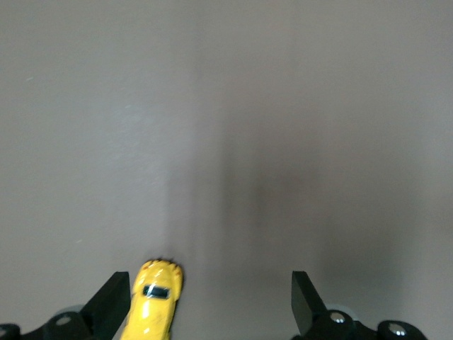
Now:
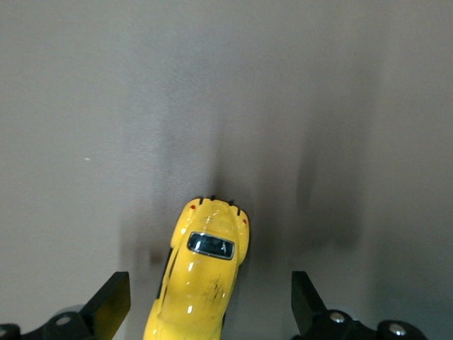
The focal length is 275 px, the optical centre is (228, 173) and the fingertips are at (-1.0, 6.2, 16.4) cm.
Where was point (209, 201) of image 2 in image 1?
[156, 262]
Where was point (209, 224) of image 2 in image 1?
[155, 278]
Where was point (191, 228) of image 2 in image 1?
[144, 282]
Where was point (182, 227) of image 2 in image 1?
[139, 280]
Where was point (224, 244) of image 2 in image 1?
[164, 288]
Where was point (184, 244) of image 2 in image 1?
[140, 292]
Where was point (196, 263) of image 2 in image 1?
[147, 303]
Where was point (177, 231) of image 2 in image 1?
[136, 282]
